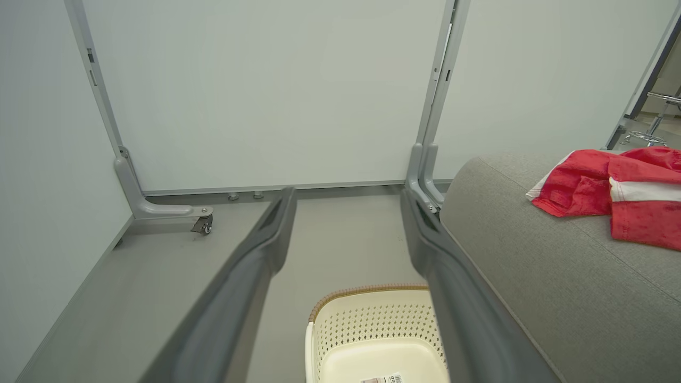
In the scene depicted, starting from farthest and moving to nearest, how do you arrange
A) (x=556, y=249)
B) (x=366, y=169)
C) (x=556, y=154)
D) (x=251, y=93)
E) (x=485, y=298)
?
(x=366, y=169), (x=251, y=93), (x=556, y=154), (x=556, y=249), (x=485, y=298)

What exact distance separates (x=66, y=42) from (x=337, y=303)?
76.2 cm

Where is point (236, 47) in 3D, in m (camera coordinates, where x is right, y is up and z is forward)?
(-0.284, 0.370, 0.706)

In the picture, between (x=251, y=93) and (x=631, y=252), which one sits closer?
(x=631, y=252)

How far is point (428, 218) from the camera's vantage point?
0.090m

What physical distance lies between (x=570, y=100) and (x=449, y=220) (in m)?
0.831

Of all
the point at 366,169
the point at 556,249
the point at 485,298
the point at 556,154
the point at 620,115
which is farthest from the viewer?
the point at 620,115

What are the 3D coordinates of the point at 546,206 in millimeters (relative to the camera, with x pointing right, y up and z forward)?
(383, -45, 477)

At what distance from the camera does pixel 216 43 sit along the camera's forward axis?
692mm

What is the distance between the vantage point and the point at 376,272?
2.424 ft

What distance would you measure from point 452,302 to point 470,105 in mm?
1040

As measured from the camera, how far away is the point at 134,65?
0.671 meters

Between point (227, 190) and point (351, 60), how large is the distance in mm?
598

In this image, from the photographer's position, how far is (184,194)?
921 millimetres

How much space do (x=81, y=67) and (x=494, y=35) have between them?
1143mm

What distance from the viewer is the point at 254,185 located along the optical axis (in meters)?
0.929

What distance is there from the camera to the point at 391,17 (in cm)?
75.6

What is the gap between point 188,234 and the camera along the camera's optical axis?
0.811 meters

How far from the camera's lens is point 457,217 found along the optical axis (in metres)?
0.686

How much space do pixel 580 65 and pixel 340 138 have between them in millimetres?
964

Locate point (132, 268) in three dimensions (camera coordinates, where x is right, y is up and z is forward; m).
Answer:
(-0.566, -0.234, 0.688)

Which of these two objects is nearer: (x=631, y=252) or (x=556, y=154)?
(x=631, y=252)
